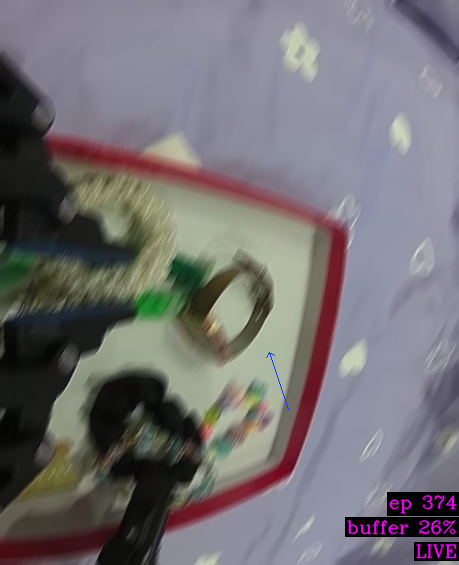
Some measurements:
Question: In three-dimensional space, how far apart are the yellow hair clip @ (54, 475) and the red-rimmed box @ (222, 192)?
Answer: 160 mm

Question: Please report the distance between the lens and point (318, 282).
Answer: 227 mm

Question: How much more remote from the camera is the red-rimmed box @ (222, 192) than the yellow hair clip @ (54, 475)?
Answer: 52 mm

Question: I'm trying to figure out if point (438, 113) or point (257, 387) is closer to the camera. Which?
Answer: point (257, 387)

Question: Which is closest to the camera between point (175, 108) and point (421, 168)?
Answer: point (175, 108)

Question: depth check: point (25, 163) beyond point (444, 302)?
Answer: no

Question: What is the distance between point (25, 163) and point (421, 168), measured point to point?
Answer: 369 mm

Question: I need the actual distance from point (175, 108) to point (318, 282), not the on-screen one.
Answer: 157 mm

